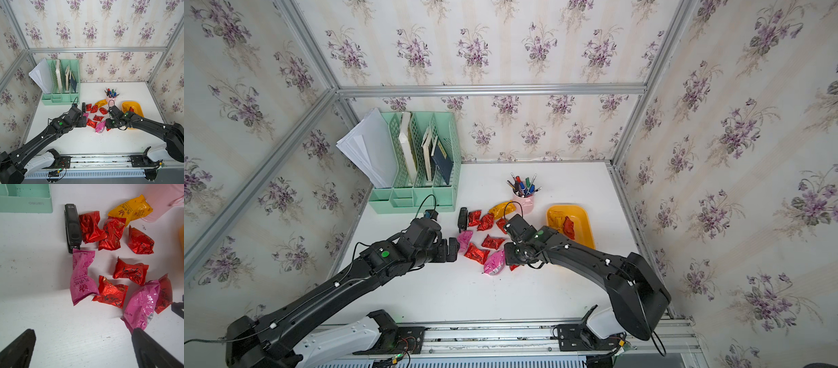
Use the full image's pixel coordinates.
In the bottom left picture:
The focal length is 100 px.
Input: The gripper needs to line up with the pink bag at (141, 305); what side-to-side move does that take? No need to be exact.
Output: 117 millimeters to the right.
Input: What's the depth to the pink bag at (141, 305)? No need to be exact.
Output: About 215 millimeters.
